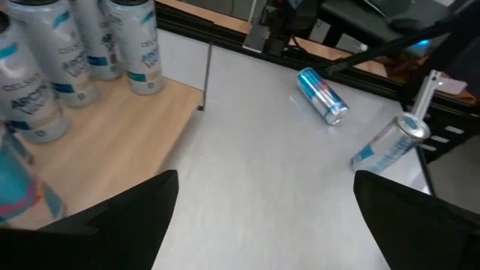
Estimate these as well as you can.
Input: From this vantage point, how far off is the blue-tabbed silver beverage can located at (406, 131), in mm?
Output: The blue-tabbed silver beverage can located at (406, 131) sits about 366 mm away.
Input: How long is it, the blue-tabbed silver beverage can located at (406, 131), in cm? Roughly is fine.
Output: Somewhere around 14 cm.
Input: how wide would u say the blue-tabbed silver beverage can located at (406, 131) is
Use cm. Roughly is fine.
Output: It measures about 5 cm.
